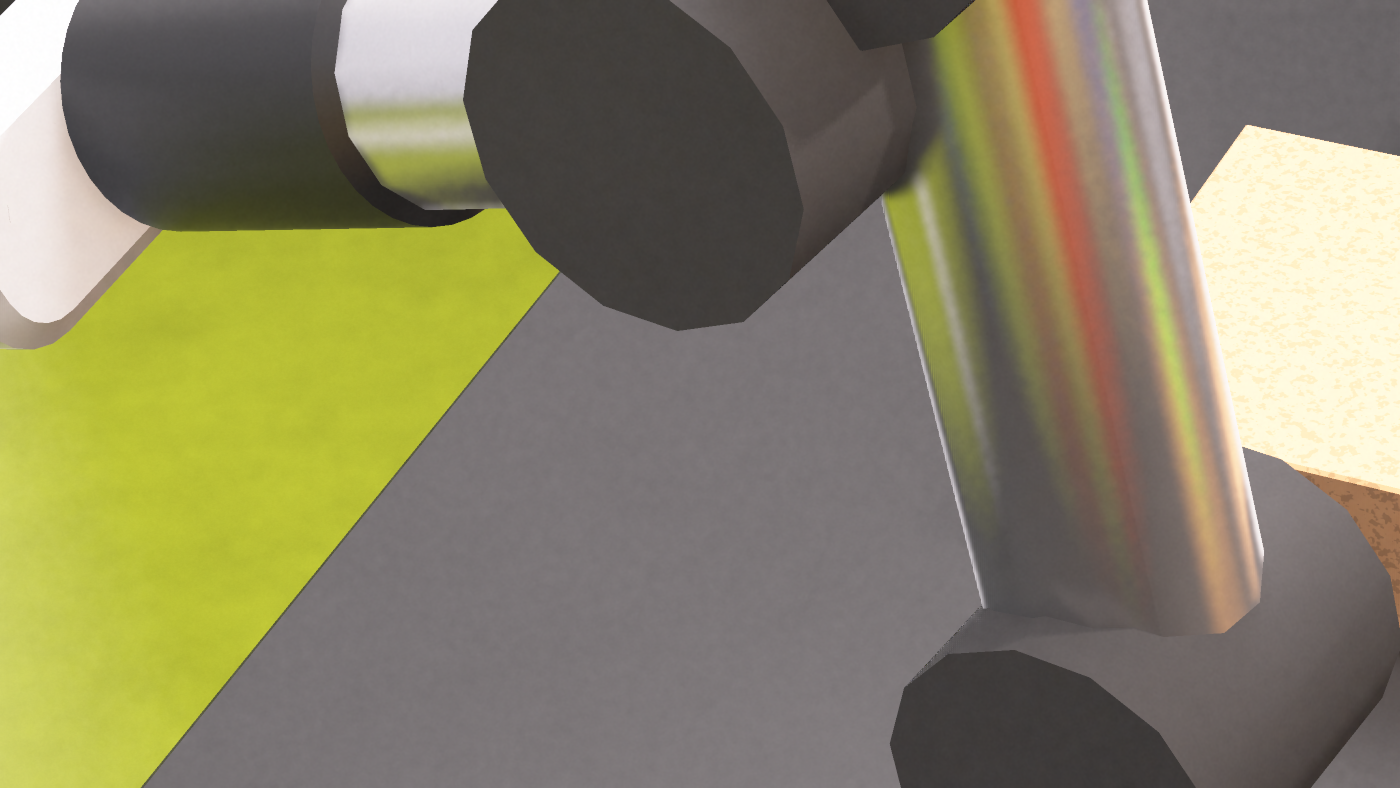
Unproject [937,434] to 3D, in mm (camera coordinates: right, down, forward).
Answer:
(54, 9, 958)

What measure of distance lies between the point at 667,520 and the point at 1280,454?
0.140 meters

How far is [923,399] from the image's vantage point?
0.970 metres

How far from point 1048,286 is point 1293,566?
0.260 ft

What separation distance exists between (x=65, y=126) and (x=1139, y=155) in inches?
7.83

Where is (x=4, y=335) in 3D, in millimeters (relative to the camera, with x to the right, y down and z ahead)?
(-120, -10, 727)

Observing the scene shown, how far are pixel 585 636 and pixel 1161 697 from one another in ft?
0.853

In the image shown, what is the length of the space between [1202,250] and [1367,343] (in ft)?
0.165

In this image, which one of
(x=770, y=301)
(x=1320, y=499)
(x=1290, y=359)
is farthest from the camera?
(x=770, y=301)

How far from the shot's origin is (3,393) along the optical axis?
218.4 centimetres

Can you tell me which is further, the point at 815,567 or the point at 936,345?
the point at 815,567

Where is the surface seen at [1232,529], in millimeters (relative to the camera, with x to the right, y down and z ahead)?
(85, 22, 675)

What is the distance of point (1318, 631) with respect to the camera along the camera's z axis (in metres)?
0.690

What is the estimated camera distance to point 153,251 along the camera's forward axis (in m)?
2.285

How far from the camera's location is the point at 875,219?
103.2cm

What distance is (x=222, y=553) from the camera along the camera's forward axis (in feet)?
6.766

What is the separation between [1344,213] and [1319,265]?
2.2cm

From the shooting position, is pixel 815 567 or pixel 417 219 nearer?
pixel 417 219

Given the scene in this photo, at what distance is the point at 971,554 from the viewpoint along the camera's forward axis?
27.13 inches

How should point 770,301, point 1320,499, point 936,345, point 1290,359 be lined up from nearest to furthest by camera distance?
point 936,345 → point 1320,499 → point 1290,359 → point 770,301

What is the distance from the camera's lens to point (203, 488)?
6.912 ft

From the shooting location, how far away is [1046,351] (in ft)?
2.126

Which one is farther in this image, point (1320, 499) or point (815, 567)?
point (815, 567)
